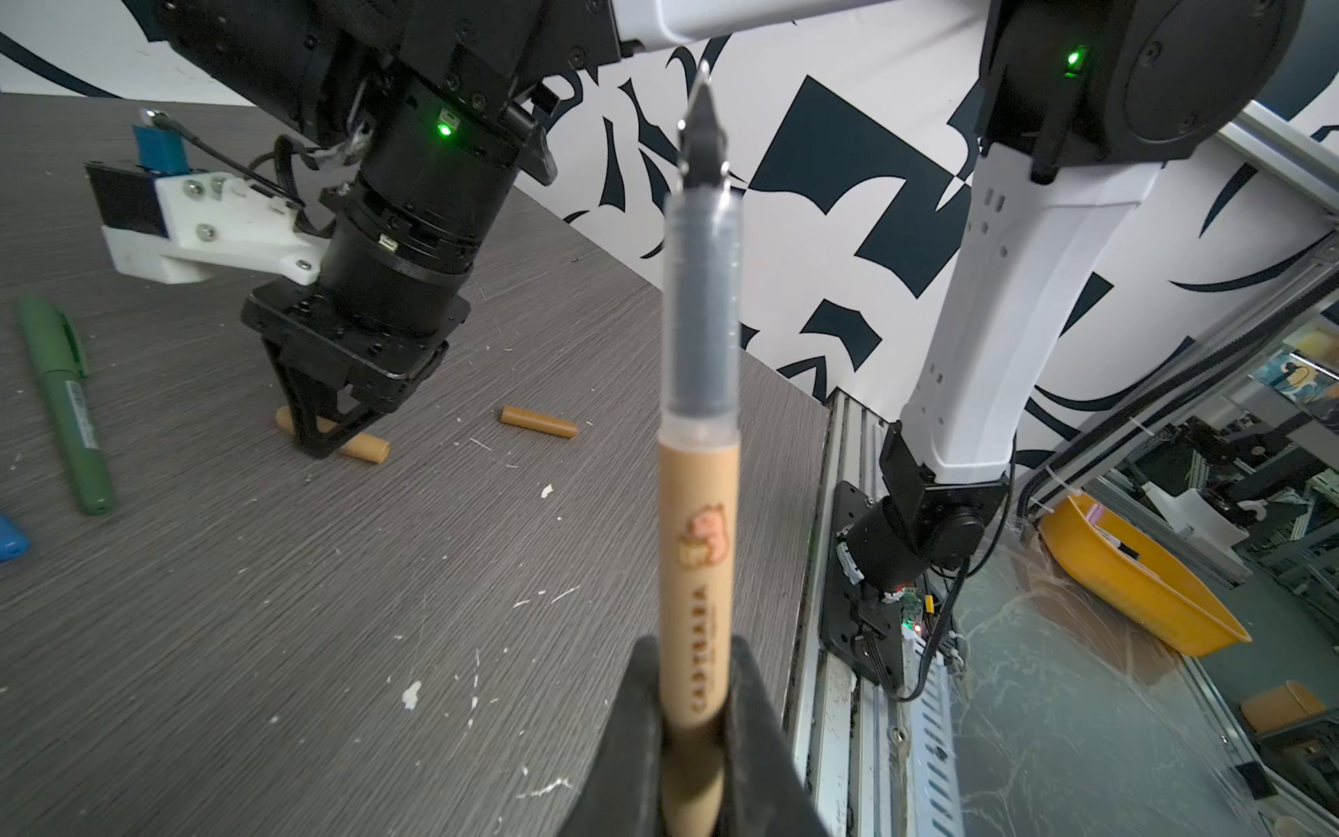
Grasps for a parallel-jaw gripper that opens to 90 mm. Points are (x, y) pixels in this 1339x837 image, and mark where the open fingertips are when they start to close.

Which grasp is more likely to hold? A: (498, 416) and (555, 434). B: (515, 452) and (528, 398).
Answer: B

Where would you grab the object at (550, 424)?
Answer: [[532, 451], [533, 404]]

